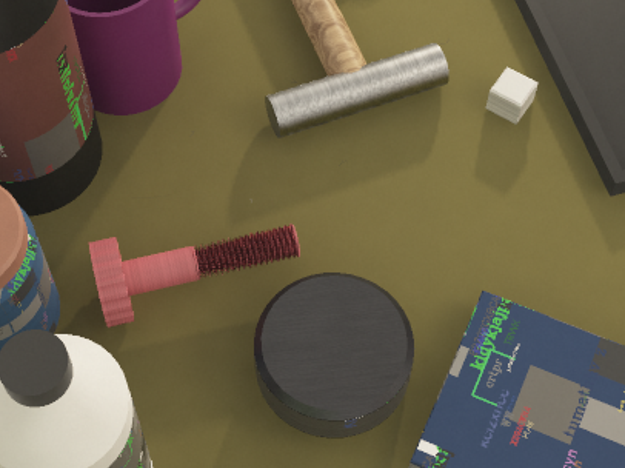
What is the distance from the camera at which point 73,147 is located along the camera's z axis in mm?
713

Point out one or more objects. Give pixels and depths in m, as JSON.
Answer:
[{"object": "can", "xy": [333, 354], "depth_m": 0.668}, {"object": "box", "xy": [541, 422], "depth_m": 0.666}]

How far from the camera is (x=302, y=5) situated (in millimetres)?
796

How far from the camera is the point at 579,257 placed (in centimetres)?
73.6

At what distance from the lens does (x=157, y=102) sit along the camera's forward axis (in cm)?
78.2

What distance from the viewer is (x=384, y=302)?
2.239 feet

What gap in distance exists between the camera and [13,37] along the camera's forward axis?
607 millimetres

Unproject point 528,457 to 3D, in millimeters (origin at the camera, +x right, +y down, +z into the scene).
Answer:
(110, 114, 657)

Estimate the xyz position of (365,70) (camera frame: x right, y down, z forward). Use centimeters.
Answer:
(3.2, -9.9, 76.6)

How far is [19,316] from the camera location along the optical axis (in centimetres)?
65.2

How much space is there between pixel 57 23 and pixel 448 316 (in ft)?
0.88

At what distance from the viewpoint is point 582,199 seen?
0.75 metres
